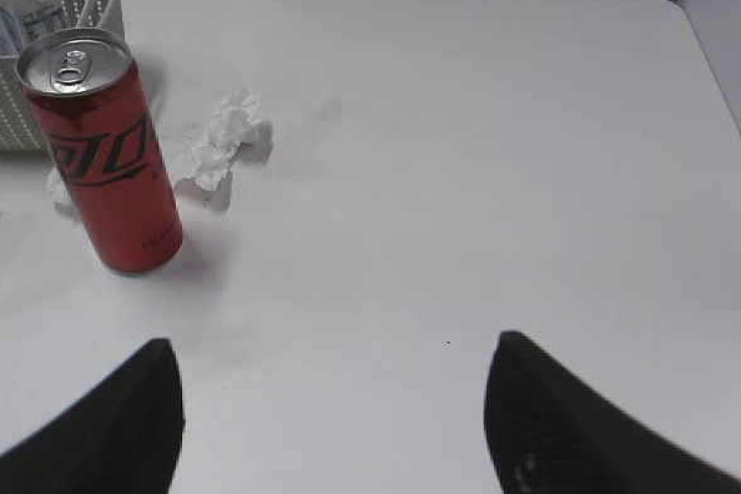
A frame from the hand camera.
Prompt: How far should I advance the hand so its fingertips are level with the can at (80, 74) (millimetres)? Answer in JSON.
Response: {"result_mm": 200}

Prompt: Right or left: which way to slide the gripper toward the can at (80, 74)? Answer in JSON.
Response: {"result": "left"}

